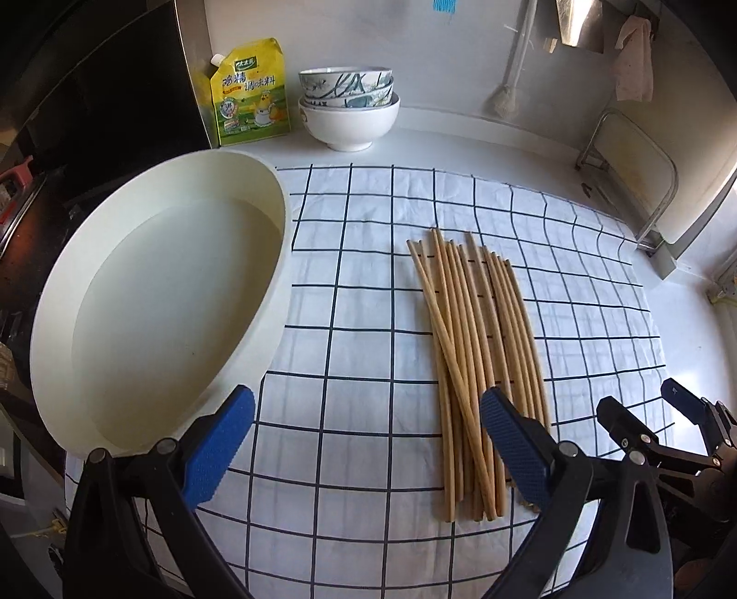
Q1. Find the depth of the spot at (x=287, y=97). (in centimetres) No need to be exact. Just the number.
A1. 34

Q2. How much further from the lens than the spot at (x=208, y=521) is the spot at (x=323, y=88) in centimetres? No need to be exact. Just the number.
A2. 11

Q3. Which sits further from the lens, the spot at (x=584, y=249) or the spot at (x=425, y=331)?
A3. spot at (x=584, y=249)

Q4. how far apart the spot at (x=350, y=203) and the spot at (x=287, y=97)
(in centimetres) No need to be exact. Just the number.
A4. 25

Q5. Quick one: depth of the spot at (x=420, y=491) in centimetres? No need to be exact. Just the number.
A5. 16

